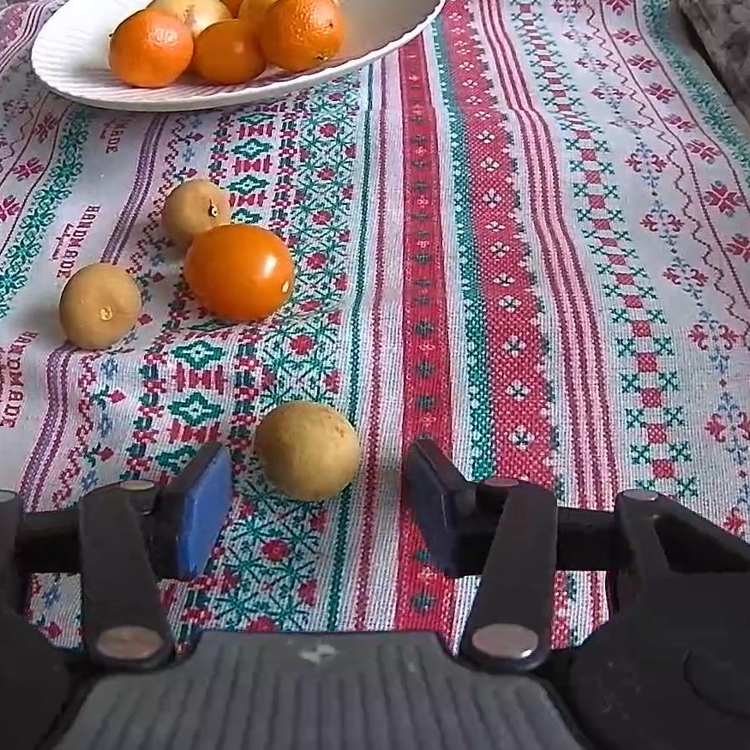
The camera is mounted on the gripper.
<question>To reach where the tan fruit seen at (199, 9) sits, must the orange tomato seen at (237, 269) move closer to the camera or farther from the camera?</question>
<answer>Farther.</answer>
<question>Is the orange tomato seen at (237, 269) more than 2 inches in width? Return a boolean.</question>
<answer>False</answer>
<question>Which vertical direction in the frame gets the orange tomato seen at (237, 269) over to the tan fruit seen at (199, 9)?</question>
<answer>Up.</answer>
